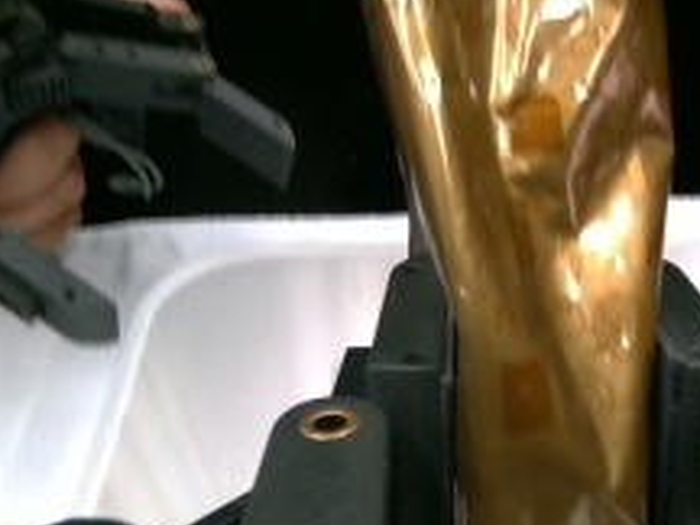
- does the camera sit more than 4.3 centimetres from the gold foil packet at pixel x=523, y=196
- yes
- What depth does the camera see the spot at x=559, y=92 at in cm?
- 7.6 centimetres
- Nearer to camera: the spot at x=196, y=371, or the spot at x=578, y=319?
- the spot at x=578, y=319
- I need to know: is the spot at x=72, y=354 nearer the camera than the spot at x=461, y=238 is?
- no
